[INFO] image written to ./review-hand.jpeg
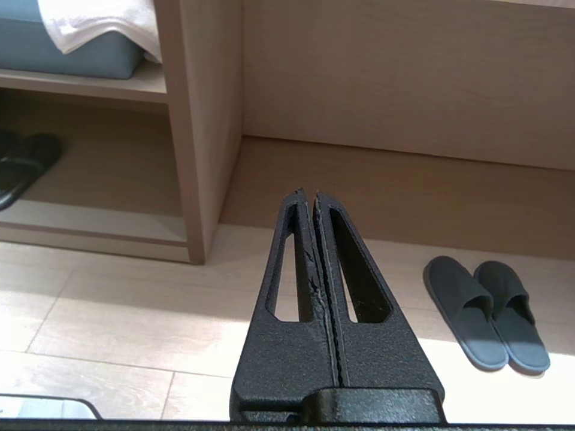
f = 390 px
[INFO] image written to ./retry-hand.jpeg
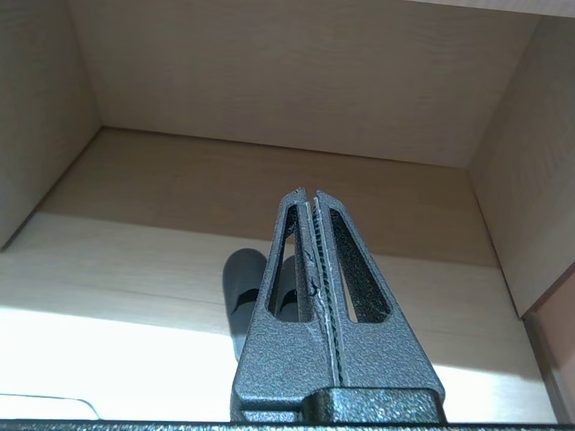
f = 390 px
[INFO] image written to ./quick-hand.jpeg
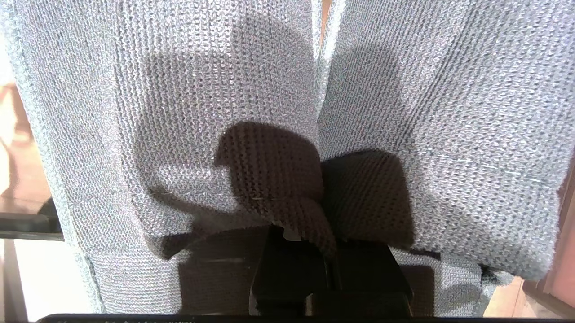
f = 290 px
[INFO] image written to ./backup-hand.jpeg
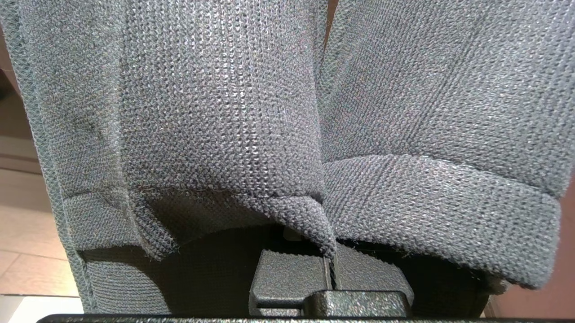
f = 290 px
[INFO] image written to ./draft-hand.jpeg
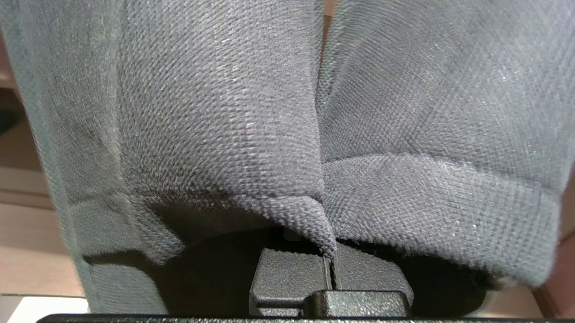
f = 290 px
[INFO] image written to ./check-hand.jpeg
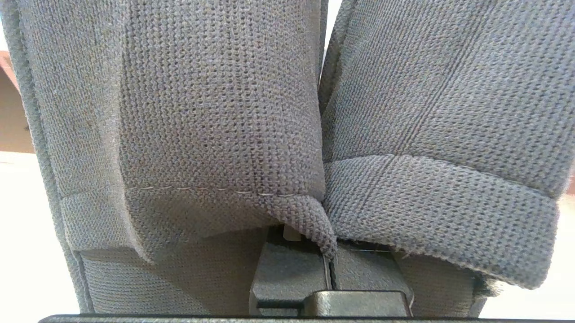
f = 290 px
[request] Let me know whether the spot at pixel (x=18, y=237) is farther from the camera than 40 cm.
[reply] Yep
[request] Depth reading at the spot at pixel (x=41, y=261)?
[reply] 70.6 cm
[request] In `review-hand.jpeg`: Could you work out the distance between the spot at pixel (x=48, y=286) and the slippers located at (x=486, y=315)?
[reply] 94.5 cm
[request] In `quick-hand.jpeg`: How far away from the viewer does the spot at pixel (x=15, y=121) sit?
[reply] 51.2 cm
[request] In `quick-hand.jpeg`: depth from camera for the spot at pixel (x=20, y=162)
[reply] 51.8 cm
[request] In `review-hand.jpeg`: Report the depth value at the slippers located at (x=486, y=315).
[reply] 83.0 cm
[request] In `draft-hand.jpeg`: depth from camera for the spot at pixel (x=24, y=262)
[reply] 72.0 cm
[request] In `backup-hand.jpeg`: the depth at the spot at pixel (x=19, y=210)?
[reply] 82.2 cm
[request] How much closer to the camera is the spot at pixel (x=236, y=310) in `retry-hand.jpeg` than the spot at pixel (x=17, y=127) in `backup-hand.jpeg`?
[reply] 16.6 cm
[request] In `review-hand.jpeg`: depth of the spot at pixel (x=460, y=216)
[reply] 106.7 cm
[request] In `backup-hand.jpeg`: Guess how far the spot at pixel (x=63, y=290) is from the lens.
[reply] 67.9 cm
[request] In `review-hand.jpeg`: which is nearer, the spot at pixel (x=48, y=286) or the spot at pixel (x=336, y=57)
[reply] The spot at pixel (x=48, y=286)
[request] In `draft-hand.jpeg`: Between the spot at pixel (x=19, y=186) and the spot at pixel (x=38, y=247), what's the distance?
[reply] 18.6 cm
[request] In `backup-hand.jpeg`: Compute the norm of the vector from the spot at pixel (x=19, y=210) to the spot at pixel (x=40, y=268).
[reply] 22.9 cm
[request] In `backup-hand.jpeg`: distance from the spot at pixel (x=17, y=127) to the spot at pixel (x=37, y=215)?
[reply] 35.4 cm
